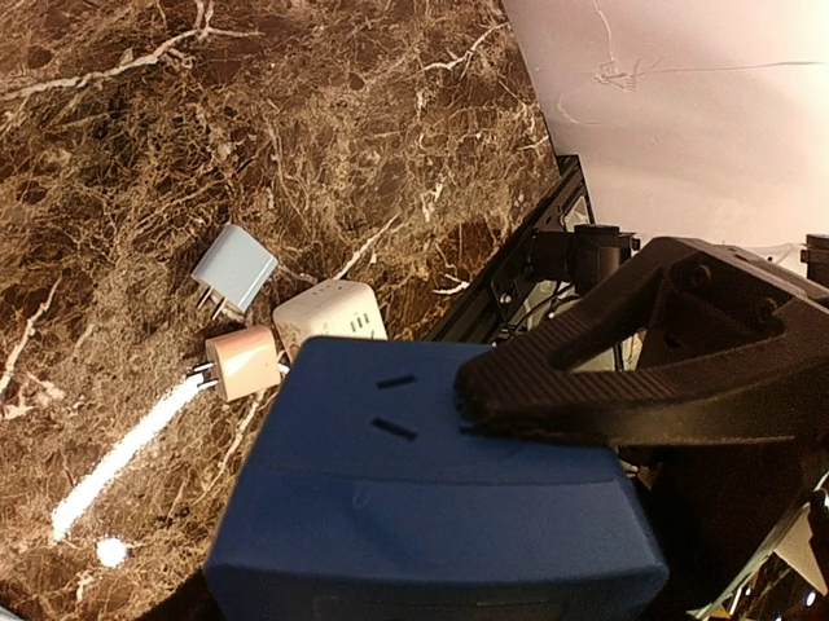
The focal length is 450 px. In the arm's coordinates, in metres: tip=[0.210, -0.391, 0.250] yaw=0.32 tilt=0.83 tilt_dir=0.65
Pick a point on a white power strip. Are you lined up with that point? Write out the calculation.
White power strip: pixel (338, 307)
Where the gripper would land if it went straight down: (150, 355)
Offset right in the picture ≈ 0.116 m
Offset up in the picture ≈ 0.022 m
Picture right, in the arm's axes = (cos(yaw), sin(yaw)) = (cos(0.32), sin(0.32)) = (0.949, 0.315)
Picture up, in the arm's axes = (-sin(yaw), cos(yaw)) = (-0.315, 0.949)
Move = offset right × picture right + offset up × picture up = 0.116 × (0.949, 0.315) + 0.022 × (-0.315, 0.949) = (0.103, 0.057) m
New position = tip + move = (0.210, -0.391) + (0.103, 0.057) = (0.313, -0.334) m
Length of the move = √(0.103² + 0.057²) = 0.118 m
Lined up (within 0.02 m)? 0.118 ≥ 0.02, so no
